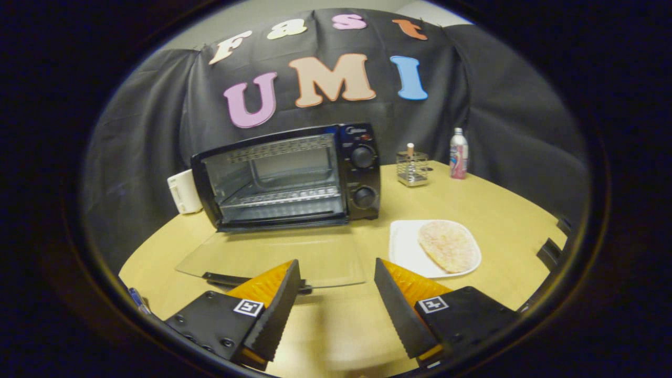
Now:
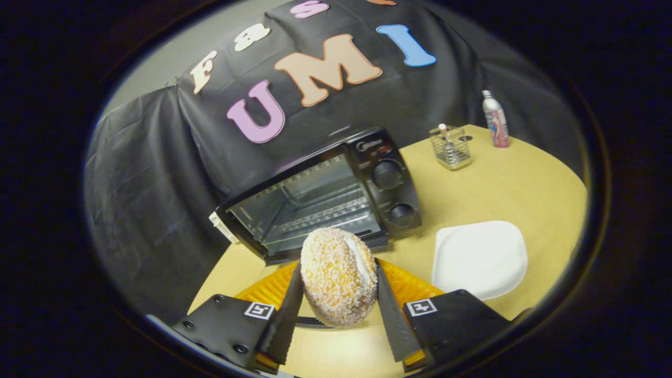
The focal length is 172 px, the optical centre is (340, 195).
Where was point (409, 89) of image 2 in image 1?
[391, 117]
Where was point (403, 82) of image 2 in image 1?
[389, 110]
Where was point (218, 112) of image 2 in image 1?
[218, 87]
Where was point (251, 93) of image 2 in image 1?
[256, 80]
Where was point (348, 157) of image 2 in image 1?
[336, 136]
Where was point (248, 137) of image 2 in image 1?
[232, 118]
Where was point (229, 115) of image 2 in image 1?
[225, 93]
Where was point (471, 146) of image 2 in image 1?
[430, 175]
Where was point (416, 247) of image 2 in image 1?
[372, 234]
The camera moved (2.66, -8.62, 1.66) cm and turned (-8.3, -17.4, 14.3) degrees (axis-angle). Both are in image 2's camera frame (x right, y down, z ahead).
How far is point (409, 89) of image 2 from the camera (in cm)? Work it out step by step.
Same point in image 1: (391, 117)
Lens distortion: too large to triangulate
Estimated depth ≈ 52.0 cm
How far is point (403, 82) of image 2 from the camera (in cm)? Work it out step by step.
Same point in image 1: (389, 110)
Lens distortion: too large to triangulate
Estimated depth ≈ 50.2 cm
